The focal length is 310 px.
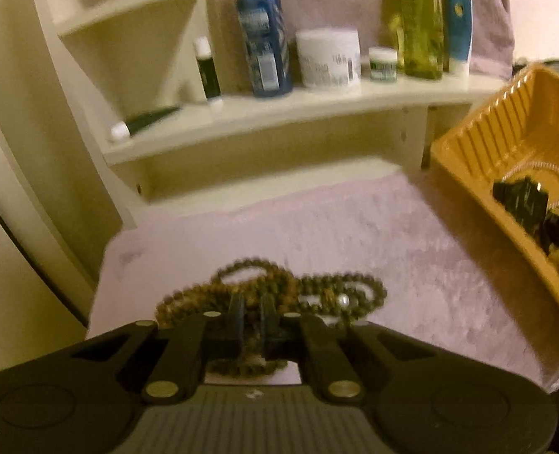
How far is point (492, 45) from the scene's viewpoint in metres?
0.297

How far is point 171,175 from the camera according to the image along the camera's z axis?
0.361 m

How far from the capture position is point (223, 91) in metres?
0.301

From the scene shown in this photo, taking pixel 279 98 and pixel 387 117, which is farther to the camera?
pixel 387 117

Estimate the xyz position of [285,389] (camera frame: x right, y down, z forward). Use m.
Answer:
(0.002, 0.035, 0.061)

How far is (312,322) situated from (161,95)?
29.6 cm

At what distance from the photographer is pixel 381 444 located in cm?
4.3

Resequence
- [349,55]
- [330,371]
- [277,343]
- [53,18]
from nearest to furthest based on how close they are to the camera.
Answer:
[330,371], [277,343], [53,18], [349,55]

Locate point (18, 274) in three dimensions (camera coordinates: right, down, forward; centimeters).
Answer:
(-34.8, 6.6, 30.5)

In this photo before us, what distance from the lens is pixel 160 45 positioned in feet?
0.860

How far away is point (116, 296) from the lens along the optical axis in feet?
0.750

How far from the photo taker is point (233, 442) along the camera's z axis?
44 mm

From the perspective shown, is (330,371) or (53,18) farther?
(53,18)

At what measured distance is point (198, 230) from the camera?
0.919 feet

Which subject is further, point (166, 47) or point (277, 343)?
point (166, 47)

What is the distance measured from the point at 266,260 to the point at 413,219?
0.136 meters

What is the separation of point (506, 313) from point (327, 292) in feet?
0.456

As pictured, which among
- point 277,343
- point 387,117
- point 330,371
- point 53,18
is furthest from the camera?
point 387,117

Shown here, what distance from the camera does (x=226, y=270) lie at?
240 millimetres

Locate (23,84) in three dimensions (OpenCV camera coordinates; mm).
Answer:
(-289, -165, 237)

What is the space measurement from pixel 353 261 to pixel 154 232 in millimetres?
187

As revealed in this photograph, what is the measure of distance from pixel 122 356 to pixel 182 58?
30.1 cm

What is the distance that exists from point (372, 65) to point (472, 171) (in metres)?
0.151
